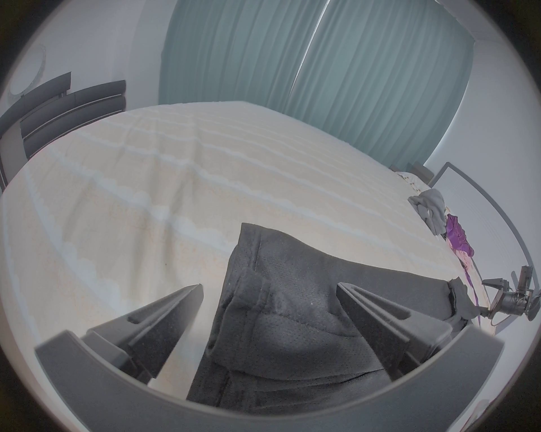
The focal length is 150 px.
Find the depth of the point at (x=343, y=247). Report lengths in m. Leave out the unit.

0.150

Between the point at (x=209, y=278) and the point at (x=343, y=247), how far is it? Report lengths in m. Leave out the unit.

0.137

What's the depth to the point at (x=263, y=119)? Report lengths in m. Leave out the unit.

0.529

What's the depth of the point at (x=289, y=126) in this frame? Report lengths in m. Leave out the unit.

0.586

Tell me whether the point at (x=303, y=175) is closer to the camera than the point at (x=177, y=285). Reply YES or NO.

NO.

Does the point at (x=205, y=273) fall at a range of less than 0.2 m from the camera? Reply YES or NO.

YES.

What is the depth value of the point at (x=209, y=278)? Report lengths in m. Leave out the unit.

0.087

